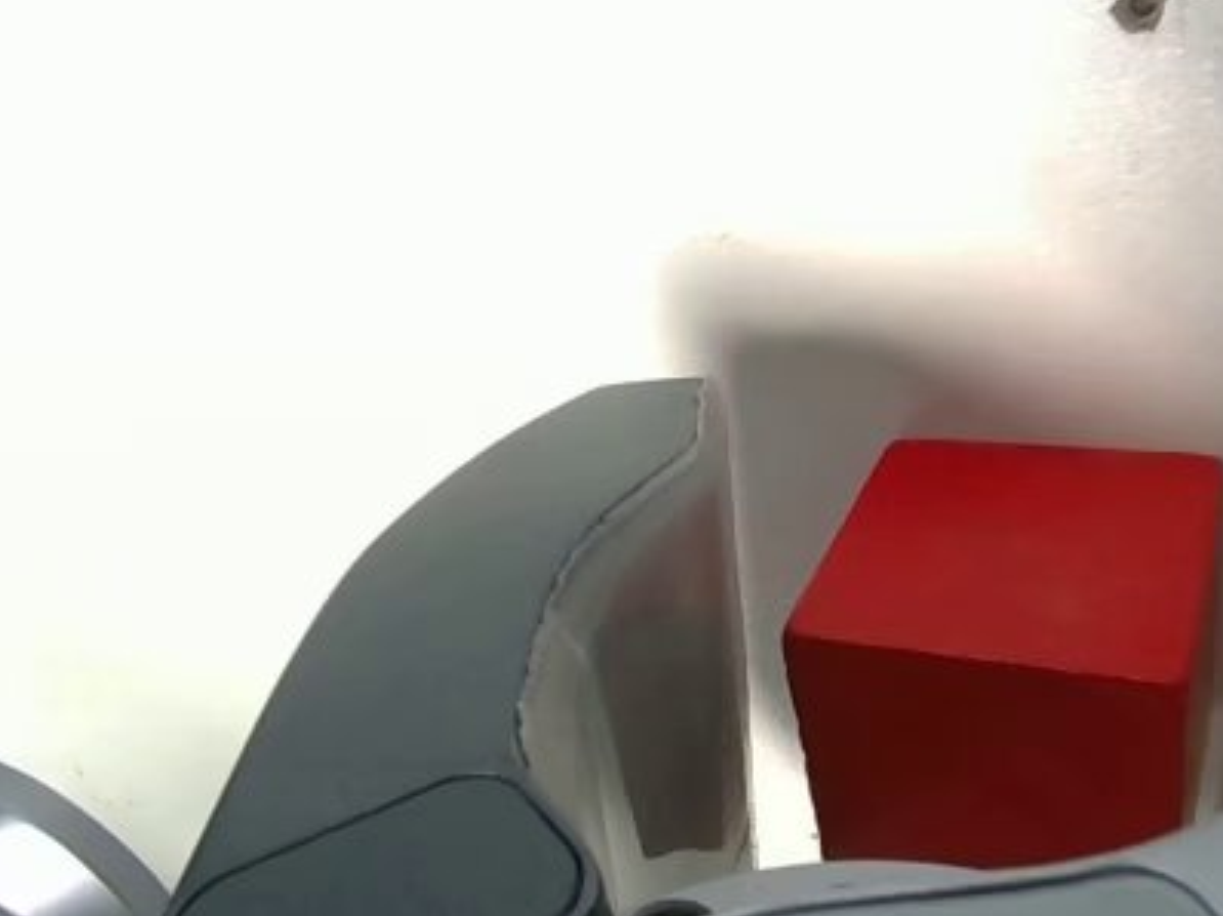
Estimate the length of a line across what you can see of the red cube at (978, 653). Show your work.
Physical span ~ 3.9 cm
Edge pixels: (784, 642), (1195, 667)
Span in pixels = sqrt((1195 - 784)**2 + (667 - 642)**2) = 412 px
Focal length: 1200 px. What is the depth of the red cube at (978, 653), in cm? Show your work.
Distance = focal length * physical span / span in pixels = 1200 * 3.9 / 412 = 11.4 cm
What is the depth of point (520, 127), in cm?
15.1
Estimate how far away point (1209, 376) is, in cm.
13.3
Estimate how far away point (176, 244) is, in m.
0.189
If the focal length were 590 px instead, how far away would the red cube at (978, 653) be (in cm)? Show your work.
Distance = focal length * physical span / span in pixels = 590 * 3.9 / 412 = 5.6 cm
